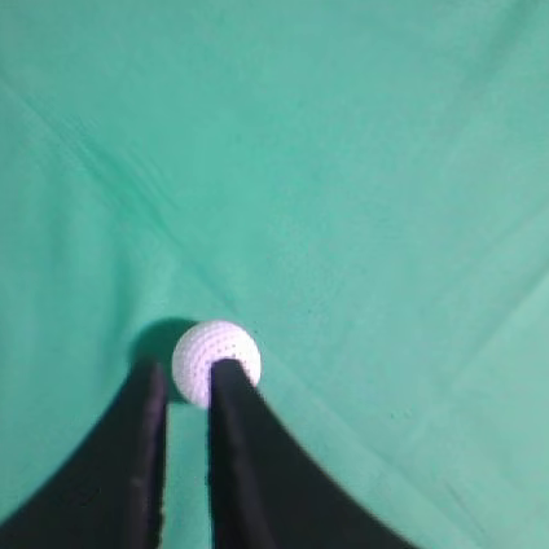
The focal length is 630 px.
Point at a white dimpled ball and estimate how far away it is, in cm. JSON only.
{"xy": [214, 341], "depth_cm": 27.8}
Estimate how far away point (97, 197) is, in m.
0.334
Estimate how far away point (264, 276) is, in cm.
32.0
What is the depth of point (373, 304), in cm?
31.3
